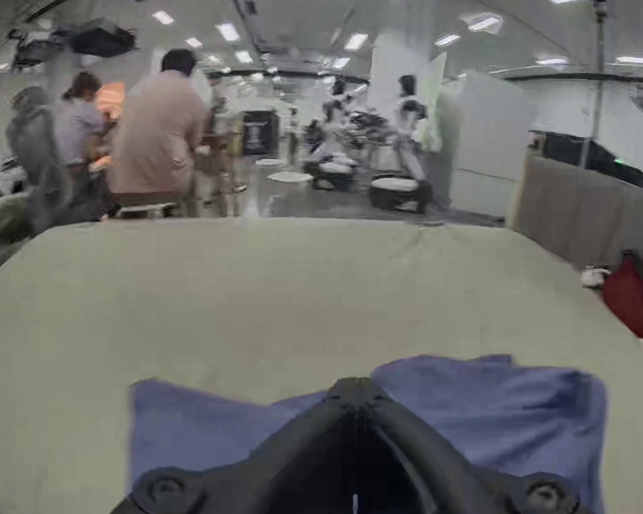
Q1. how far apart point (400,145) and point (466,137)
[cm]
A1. 78.1 centimetres

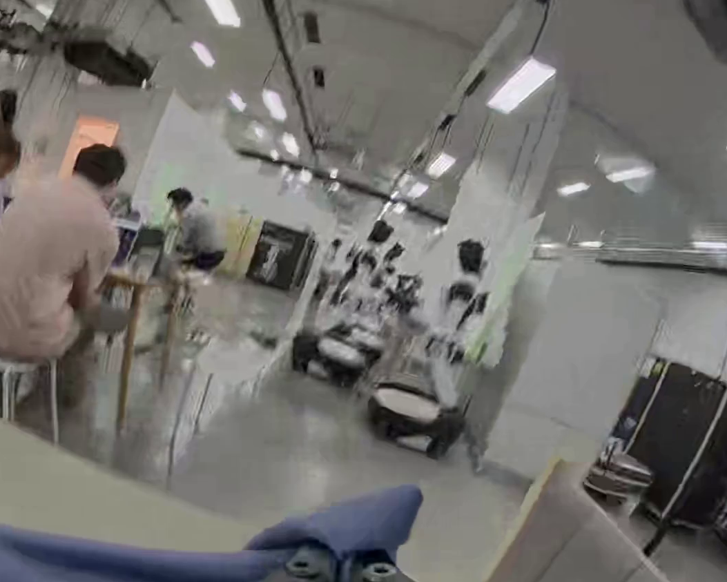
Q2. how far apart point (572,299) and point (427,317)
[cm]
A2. 109.6 centimetres

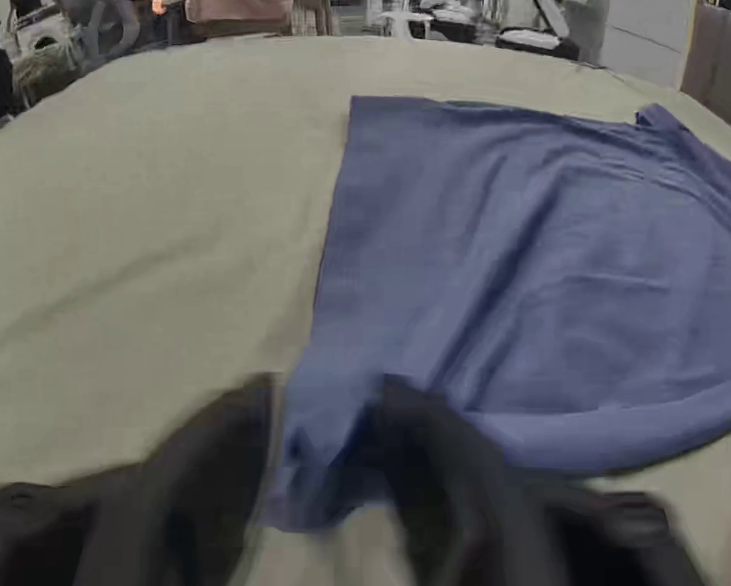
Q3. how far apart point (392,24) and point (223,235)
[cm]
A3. 196.4 centimetres

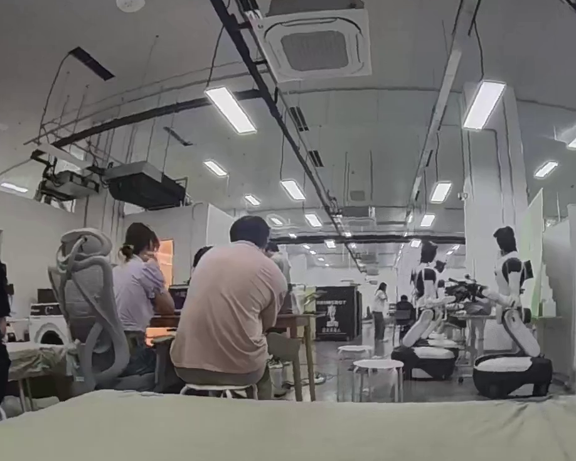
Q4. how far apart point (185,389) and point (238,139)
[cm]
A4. 657.4 centimetres

